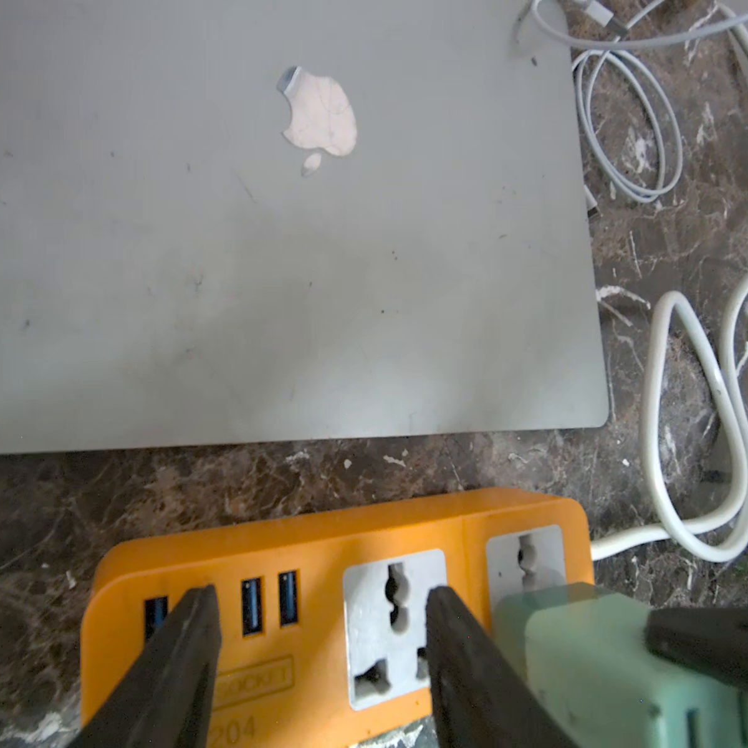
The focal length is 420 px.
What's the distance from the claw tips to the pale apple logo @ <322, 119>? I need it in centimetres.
14.6 centimetres.

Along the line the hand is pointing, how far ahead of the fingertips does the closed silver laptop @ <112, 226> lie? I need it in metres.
0.058 metres.

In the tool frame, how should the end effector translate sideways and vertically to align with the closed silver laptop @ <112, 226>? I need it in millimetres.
Left by 56 millimetres, up by 70 millimetres.

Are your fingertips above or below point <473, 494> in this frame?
Below.

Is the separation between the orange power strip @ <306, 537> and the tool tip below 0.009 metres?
No.

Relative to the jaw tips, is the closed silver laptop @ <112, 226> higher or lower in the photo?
Higher.

